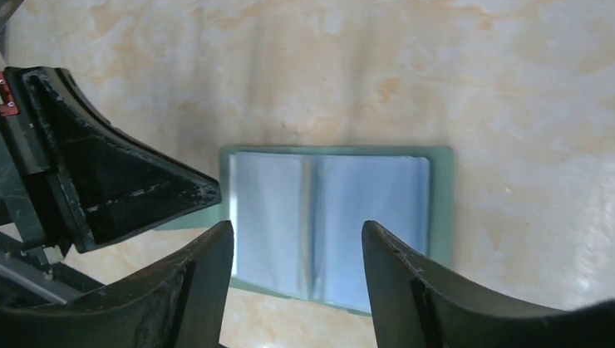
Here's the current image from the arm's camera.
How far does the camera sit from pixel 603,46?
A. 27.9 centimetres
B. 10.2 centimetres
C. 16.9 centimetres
C.
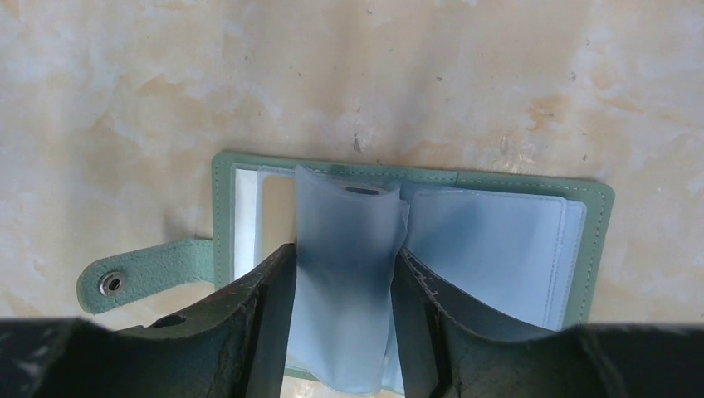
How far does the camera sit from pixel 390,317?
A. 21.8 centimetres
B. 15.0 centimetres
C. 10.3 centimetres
B.
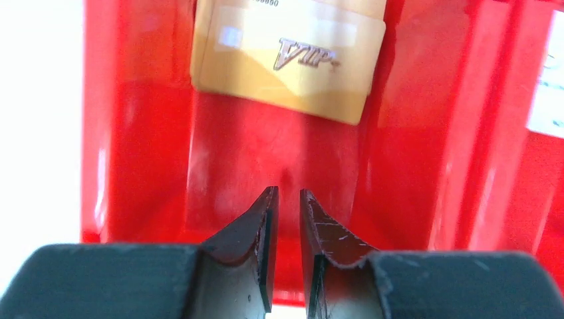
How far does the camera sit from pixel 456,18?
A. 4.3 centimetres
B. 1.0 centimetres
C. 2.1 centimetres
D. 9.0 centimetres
D.
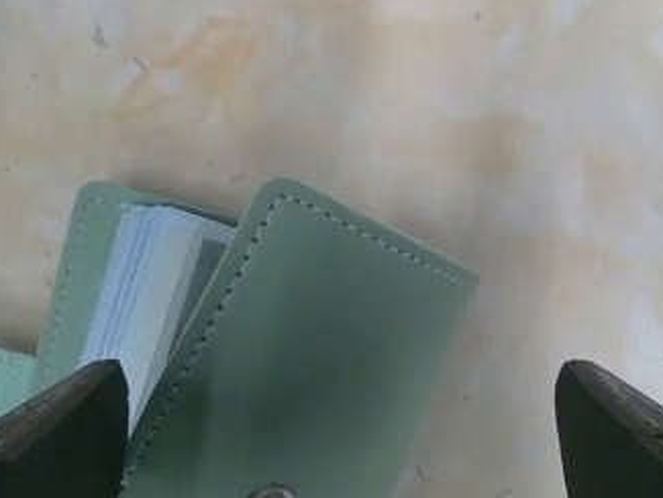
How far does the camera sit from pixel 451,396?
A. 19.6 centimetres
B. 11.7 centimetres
A.
